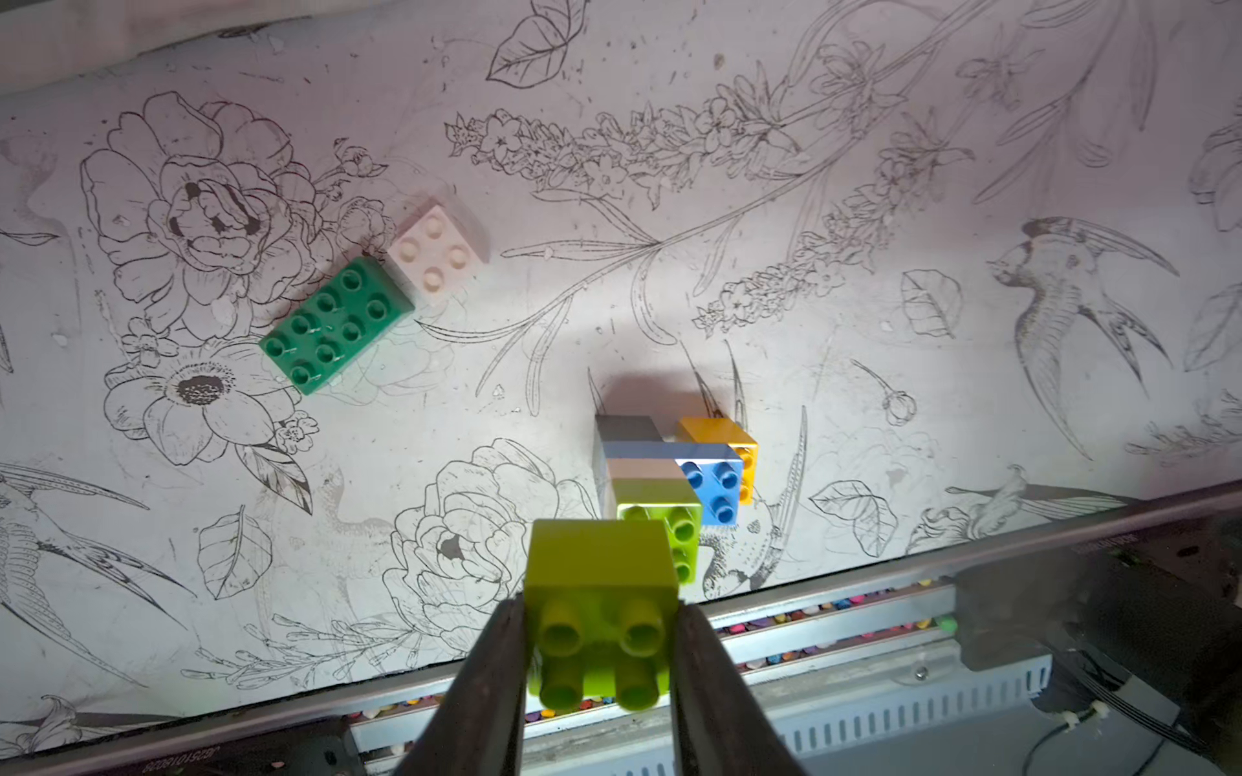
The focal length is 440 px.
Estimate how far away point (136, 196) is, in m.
0.206
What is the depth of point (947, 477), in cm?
27.8
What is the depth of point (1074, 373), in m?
0.269
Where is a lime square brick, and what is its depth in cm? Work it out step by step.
Location: (601, 577)
Endpoints: (526, 615), (675, 615)
Span in pixels = 675 − 526 = 149 px
Real span ≈ 2.9 cm
Distance = focal length × real span ÷ span in pixels = 440 × 2.9 ÷ 149 = 8.6 cm
